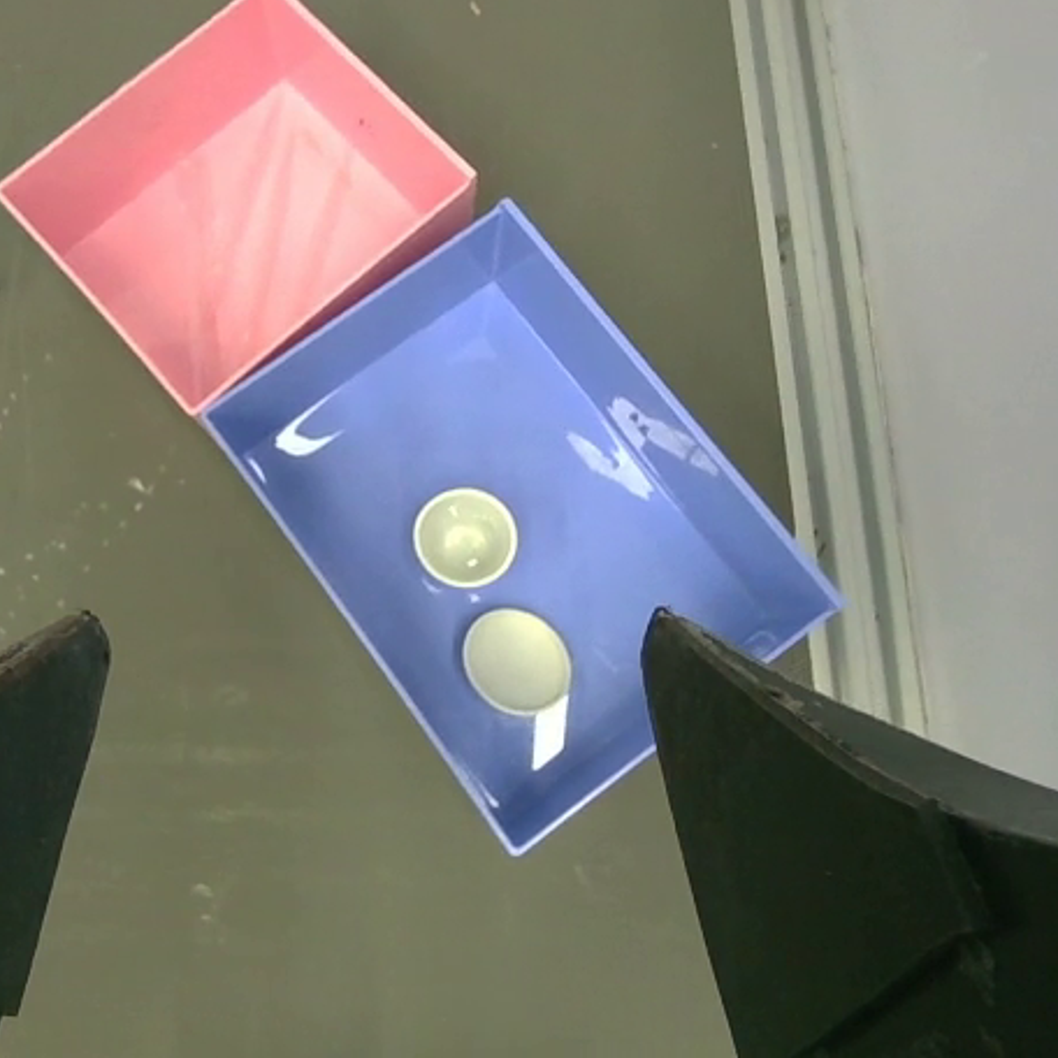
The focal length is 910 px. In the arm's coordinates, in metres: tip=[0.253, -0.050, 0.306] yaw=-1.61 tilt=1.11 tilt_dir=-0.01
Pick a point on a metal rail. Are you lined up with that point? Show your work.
Metal rail: pixel (801, 293)
Going straight down, the gripper lands at: (404, 688)
Error right in the image ≈ 0.204 m
Error up in the image ≈ 0.204 m
Image right, in the arm's axes = (cos(yaw), sin(yaw)) = (cos(-1.61), sin(-1.61)) = (-0.039, -0.999)
Image up, in the arm's axes = (-sin(yaw), cos(yaw)) = (0.999, -0.039)
Move = error right * image right + error up * image up = 0.204 * (-0.039, -0.999) + 0.204 * (0.999, -0.039) = (0.196, -0.212) m
New position = tip + move = (0.253, -0.050) + (0.196, -0.212) = (0.449, -0.262) m
Length of the move = sqrt(0.196^2 + (-0.212)^2) = 0.289 m
Lined up (within 0.02 m)? 0.289 >= 0.02, so no
